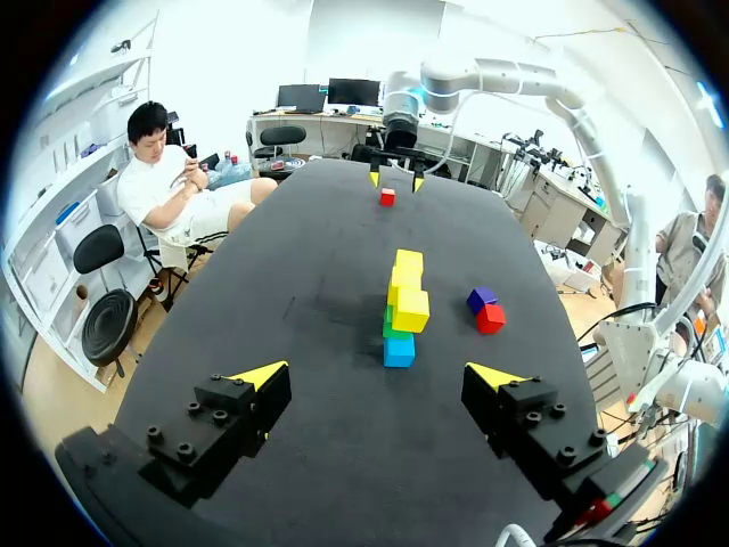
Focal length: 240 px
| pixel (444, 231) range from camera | 49.8cm |
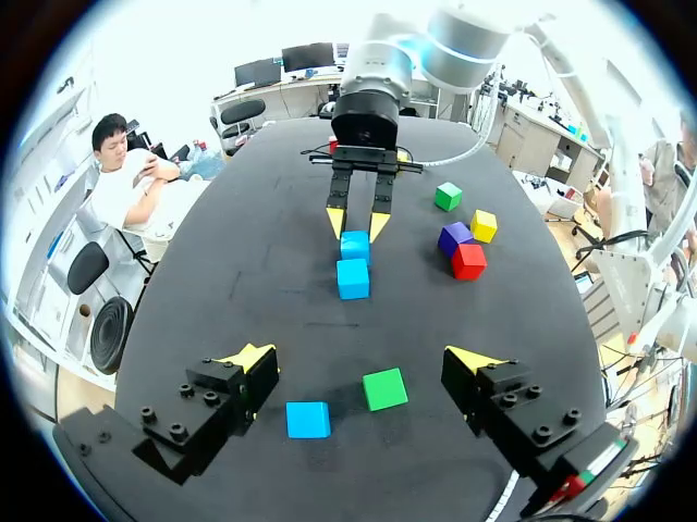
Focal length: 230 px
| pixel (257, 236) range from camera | 30.1cm |
